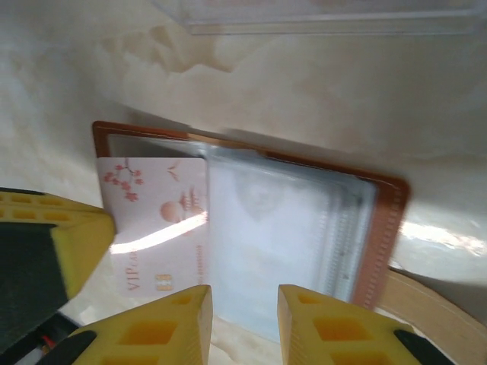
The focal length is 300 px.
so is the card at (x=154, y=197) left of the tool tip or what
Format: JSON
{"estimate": true}
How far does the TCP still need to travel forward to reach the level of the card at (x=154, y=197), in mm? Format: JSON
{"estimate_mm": 61}
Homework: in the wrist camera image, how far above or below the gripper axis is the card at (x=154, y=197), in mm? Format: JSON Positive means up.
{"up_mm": 3}
